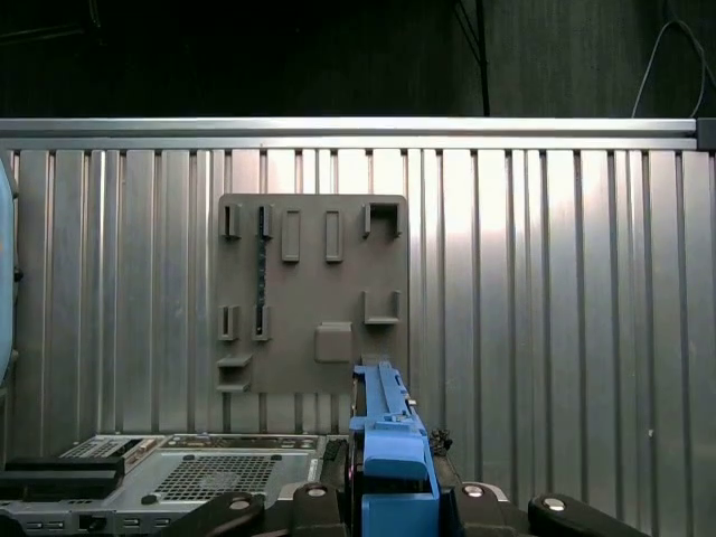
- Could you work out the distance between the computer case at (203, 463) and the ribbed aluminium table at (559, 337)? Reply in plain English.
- Straight-line distance, the computer case at (203, 463) to the ribbed aluminium table at (559, 337): 0.390 m.
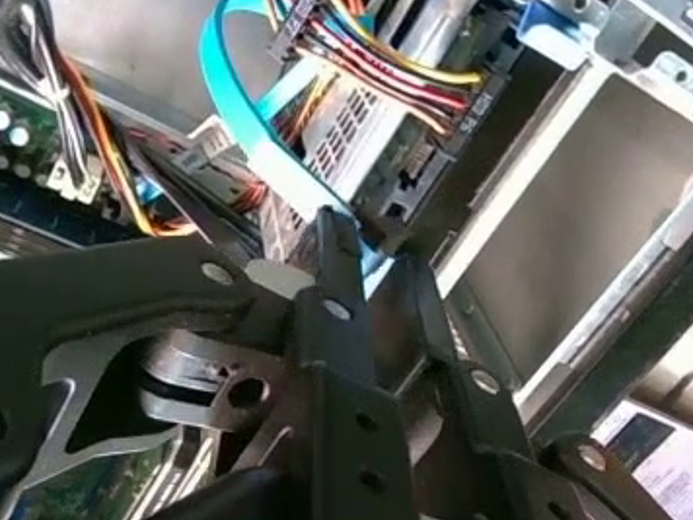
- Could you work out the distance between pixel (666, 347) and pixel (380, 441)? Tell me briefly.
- Straight-line distance, pixel (666, 347) to pixel (380, 441): 0.164 m.
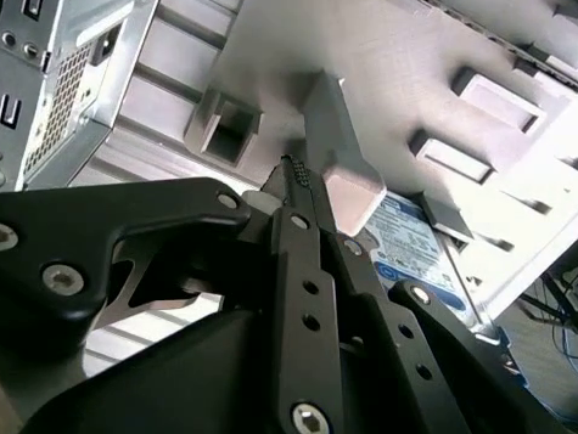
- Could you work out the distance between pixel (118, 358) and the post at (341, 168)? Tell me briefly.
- Straight-line distance, pixel (118, 358) to the post at (341, 168): 0.348 m.
